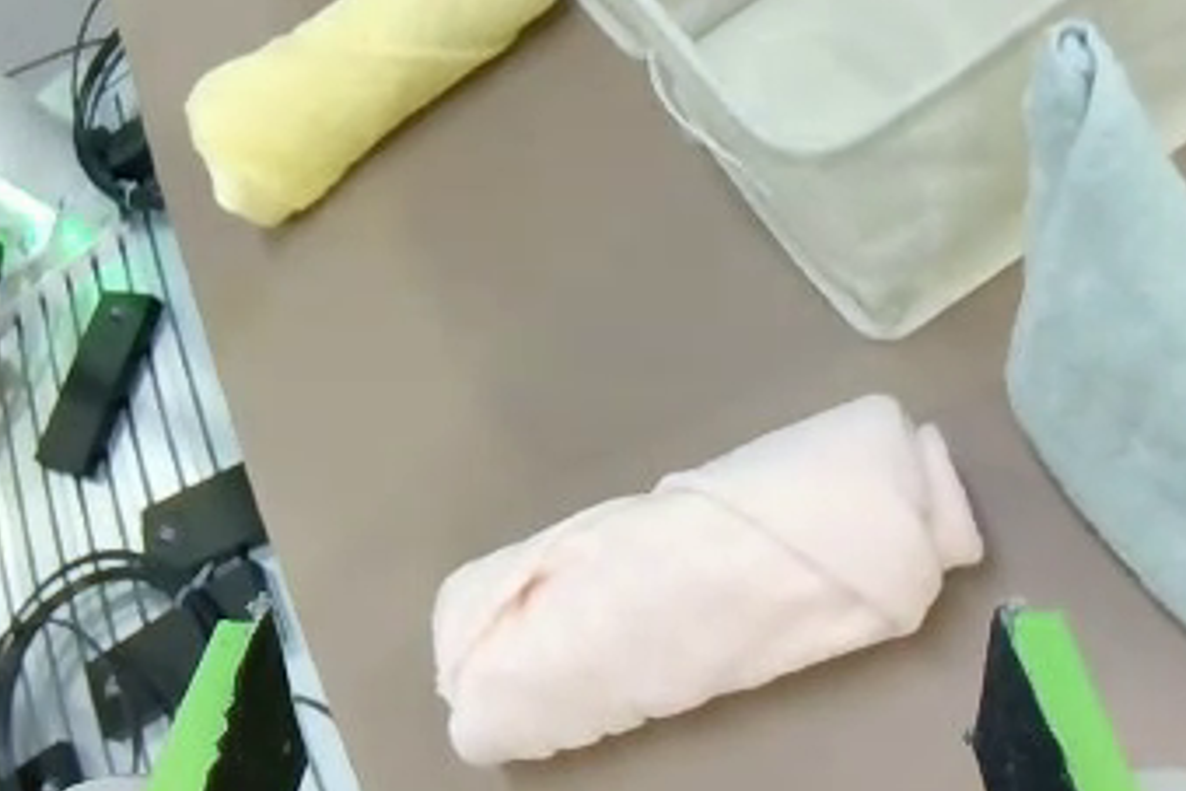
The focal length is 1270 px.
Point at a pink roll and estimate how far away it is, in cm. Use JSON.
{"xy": [799, 551], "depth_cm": 44.3}
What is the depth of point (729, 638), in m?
0.45
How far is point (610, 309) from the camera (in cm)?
61.3
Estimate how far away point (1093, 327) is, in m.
0.39
